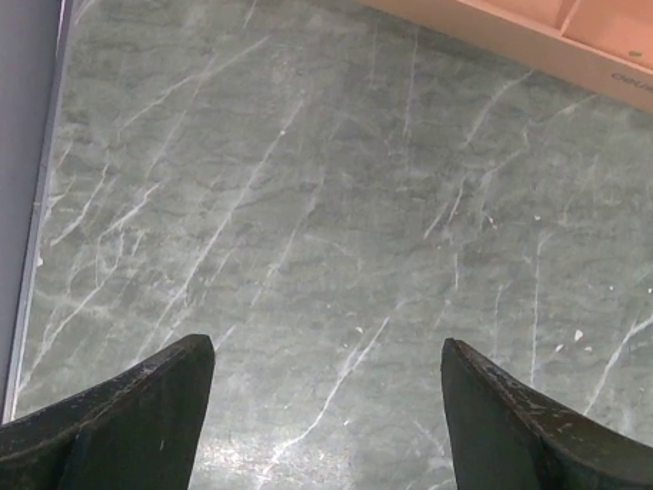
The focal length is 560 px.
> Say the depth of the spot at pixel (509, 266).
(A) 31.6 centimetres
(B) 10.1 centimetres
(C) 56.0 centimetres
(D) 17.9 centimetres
(A) 31.6 centimetres
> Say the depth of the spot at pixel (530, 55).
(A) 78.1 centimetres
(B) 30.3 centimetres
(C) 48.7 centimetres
(B) 30.3 centimetres
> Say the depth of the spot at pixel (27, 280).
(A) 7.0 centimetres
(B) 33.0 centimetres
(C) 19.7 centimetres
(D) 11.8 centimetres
(B) 33.0 centimetres
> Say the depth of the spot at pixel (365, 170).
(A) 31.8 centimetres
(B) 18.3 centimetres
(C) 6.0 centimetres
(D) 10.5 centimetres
(A) 31.8 centimetres
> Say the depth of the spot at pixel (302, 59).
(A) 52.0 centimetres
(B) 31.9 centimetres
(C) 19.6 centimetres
(B) 31.9 centimetres
